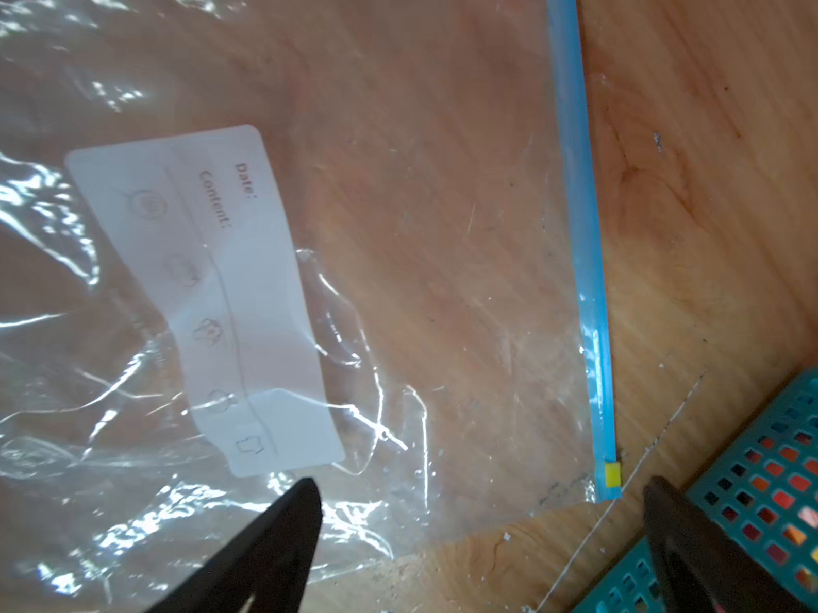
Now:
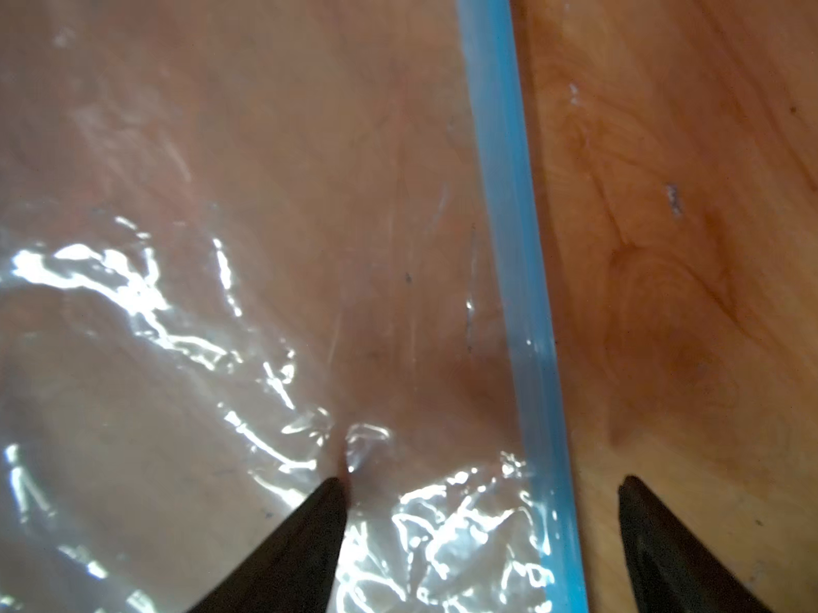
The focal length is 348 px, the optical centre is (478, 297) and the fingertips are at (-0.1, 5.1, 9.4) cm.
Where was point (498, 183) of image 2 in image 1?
[563, 131]
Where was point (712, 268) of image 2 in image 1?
[679, 183]
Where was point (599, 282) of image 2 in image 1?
[615, 190]
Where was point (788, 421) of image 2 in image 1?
[722, 278]
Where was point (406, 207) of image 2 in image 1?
[513, 144]
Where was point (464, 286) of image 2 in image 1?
[541, 190]
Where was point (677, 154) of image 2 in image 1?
[660, 114]
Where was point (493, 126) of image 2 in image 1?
[561, 98]
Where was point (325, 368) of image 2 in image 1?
[465, 235]
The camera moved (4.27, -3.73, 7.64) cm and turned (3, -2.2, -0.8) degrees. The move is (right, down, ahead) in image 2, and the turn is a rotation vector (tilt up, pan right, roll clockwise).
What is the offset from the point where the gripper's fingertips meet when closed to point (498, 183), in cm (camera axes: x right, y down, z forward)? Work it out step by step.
In image 1: (563, 131)
Lens distortion: small
Corrected for the turn = (563, 131) rotated by (-3, 2.2, 0.8) degrees = (577, 153)
Shift in x = 577 - 498 = 79 px
Pixels from centre = 577 - 478 = 99 px
Depth = (focal length · move right - pixels from centre · move ahead) / shift = (348 · 4.27 - 99 · 7.64) / 79 = (1485.96 - 756.36) / 79 = 729.6 / 79 = 9.2 cm
Right of the camera ≈ 0.5 cm
Down from the camera ≈ -2.8 cm
From the fingertips = (right, down, depth) - fingertips = (0.5, -2.8, 9.2) - (-0.1, 5.1, 9.4) = (0.6, -7.9, -0.2) cm
Is that point where the fingertips would close? no
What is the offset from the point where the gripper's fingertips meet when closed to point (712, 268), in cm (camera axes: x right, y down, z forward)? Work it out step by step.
In image 1: (679, 183)
Lens distortion: small, but non-square pixels can throw off triangulation
Depth by eye ≈ 10.8 cm
Right of the camera = (x - centre x) · depth / focal length = (712 - 478) · 10.8 / 348 = 7.3 cm
Down from the camera = (y - centre y) · depth / focal length = (268 - 297) · 10.8 / 348 = -0.9 cm
From the fingertips = (right, down, depth) - fingertips = (7.3, -0.9, 10.8) - (-0.1, 5.1, 9.4) = (7.4, -6.0, 1.4) cm
Is that point where the fingertips would close? no
